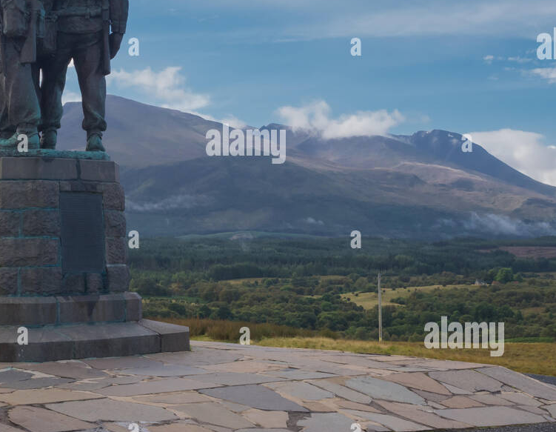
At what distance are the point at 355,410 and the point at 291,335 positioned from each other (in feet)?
28.6

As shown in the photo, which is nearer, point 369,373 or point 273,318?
point 369,373

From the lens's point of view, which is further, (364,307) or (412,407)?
(364,307)

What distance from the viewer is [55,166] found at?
434 inches

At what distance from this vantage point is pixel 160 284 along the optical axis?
57.7 meters

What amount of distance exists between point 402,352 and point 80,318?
5230mm

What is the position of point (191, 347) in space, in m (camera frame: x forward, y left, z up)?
(12.07, 1.23, -1.86)

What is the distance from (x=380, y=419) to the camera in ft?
25.4

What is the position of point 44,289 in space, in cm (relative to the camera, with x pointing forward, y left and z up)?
(1066, 295, -93)

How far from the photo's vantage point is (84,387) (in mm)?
8352

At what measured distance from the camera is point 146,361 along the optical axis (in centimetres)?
1017

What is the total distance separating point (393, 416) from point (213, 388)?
5.83ft

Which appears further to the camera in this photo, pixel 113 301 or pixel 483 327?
pixel 483 327

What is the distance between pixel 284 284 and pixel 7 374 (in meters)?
68.2

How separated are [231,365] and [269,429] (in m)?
3.08

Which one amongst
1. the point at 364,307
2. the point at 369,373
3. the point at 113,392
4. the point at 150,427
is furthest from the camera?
the point at 364,307

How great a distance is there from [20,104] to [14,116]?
192mm

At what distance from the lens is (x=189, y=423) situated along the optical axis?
7059 millimetres

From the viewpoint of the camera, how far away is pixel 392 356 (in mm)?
12201

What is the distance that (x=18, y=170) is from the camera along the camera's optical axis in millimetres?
10841

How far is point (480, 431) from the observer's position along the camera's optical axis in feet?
25.5

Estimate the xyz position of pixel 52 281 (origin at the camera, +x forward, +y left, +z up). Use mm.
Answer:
(10734, 2871, -828)

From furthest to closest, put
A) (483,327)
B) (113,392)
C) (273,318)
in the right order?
(273,318), (483,327), (113,392)
